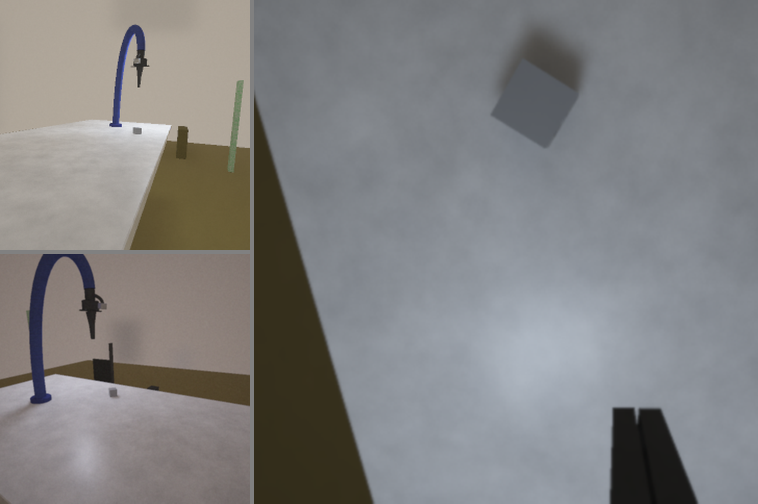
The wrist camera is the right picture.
(1) Which has more distance from the camera: the spot at x=551, y=196 or the spot at x=275, y=199?
Solution: The spot at x=275, y=199
(2) How far does the spot at x=704, y=276 lie from the point of view of this shot?
Solution: Around 0.381 m
(3) Compare the depth of the spot at x=578, y=459 and the block seen at x=534, y=104. Which is farther?
Solution: The spot at x=578, y=459
(4) Identify the one closer to the camera: the spot at x=603, y=311 or the spot at x=359, y=471.
Solution: The spot at x=603, y=311
(5) how far away is the spot at x=527, y=48 from the camera in this shot
Solution: Around 0.369 m
